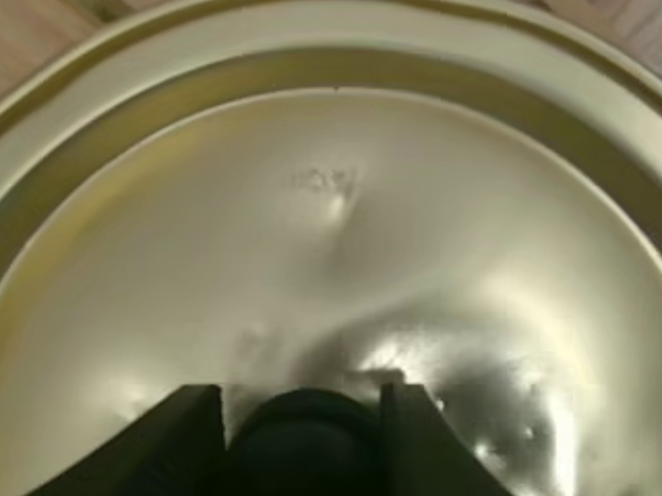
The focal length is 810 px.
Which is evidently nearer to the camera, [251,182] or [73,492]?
[73,492]

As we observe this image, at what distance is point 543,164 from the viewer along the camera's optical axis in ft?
0.45

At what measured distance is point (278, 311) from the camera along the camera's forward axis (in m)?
0.14

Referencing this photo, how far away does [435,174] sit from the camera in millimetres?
138

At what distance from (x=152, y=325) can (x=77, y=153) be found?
33 mm

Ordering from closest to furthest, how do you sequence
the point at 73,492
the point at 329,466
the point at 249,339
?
1. the point at 73,492
2. the point at 329,466
3. the point at 249,339

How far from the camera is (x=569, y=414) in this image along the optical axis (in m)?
0.13

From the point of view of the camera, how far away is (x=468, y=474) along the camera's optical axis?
0.308 feet

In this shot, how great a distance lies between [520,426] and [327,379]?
0.03 meters

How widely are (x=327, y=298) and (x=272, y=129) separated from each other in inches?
1.24

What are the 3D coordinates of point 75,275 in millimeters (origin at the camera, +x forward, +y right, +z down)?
(146, -45, 5)

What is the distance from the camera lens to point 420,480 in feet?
0.30

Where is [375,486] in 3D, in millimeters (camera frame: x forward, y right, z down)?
(115, 6, 34)

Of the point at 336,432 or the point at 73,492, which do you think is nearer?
the point at 73,492

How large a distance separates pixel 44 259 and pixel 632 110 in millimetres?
105

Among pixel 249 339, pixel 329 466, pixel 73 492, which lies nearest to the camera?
pixel 73 492

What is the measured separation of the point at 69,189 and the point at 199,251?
2.6cm

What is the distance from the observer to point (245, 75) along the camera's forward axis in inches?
5.60

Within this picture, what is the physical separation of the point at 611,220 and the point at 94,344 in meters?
0.09

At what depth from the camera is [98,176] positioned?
5.75 inches

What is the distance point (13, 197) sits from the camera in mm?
142

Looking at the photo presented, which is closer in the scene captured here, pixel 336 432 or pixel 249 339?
pixel 336 432

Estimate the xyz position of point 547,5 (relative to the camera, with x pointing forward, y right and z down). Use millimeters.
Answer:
(190, 52, -59)
